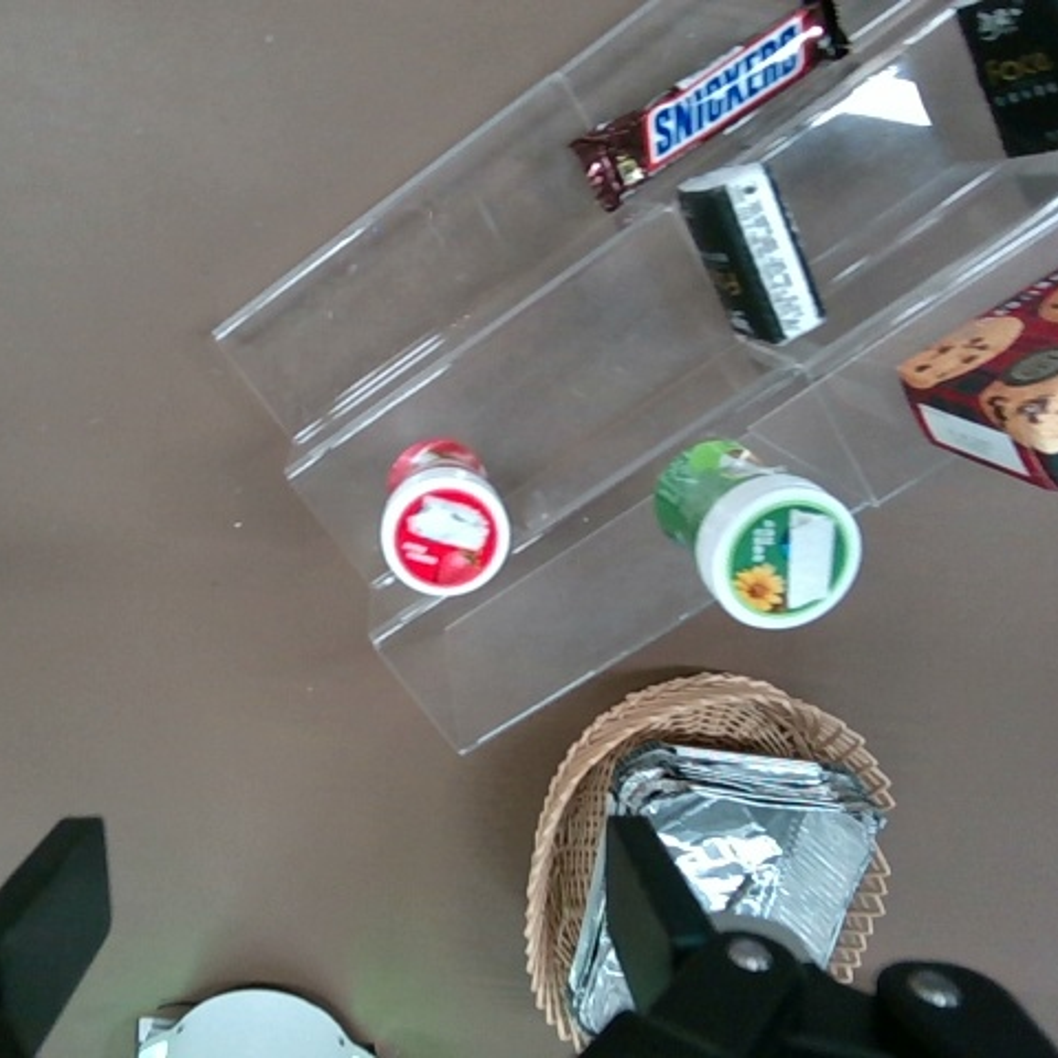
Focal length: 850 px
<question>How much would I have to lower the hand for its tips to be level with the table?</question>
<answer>38.6 centimeters.</answer>
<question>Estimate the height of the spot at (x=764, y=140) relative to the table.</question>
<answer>4.1 centimeters.</answer>
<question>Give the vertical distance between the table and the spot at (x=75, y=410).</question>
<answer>0.0 centimeters.</answer>
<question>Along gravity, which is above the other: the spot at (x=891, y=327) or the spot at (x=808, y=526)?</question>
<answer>The spot at (x=808, y=526).</answer>
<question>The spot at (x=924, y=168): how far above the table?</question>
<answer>2.2 centimeters.</answer>
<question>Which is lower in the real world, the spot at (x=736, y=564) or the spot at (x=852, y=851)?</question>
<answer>The spot at (x=852, y=851).</answer>
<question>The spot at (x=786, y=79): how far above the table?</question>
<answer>5.0 centimeters.</answer>
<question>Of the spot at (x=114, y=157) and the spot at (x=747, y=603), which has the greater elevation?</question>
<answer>The spot at (x=747, y=603).</answer>
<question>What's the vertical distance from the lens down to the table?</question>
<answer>51.6 centimeters.</answer>
